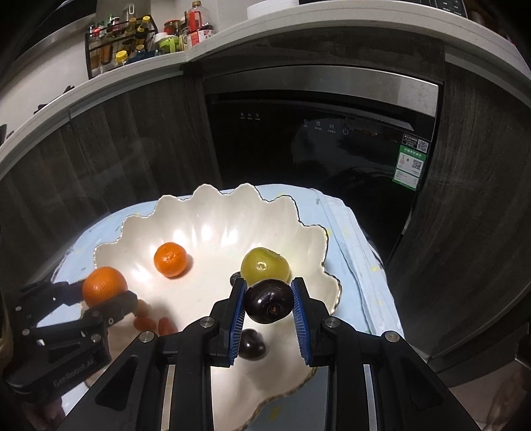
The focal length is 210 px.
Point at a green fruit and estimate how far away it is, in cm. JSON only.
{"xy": [261, 264], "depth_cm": 18.7}
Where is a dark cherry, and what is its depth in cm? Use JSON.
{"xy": [269, 298], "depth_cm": 10.1}
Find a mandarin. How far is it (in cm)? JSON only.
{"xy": [170, 259], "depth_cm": 22.3}
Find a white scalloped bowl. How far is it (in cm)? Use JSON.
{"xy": [216, 226], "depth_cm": 26.9}
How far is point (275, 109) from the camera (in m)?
0.37
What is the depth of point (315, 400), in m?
0.13
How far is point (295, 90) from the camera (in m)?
0.32
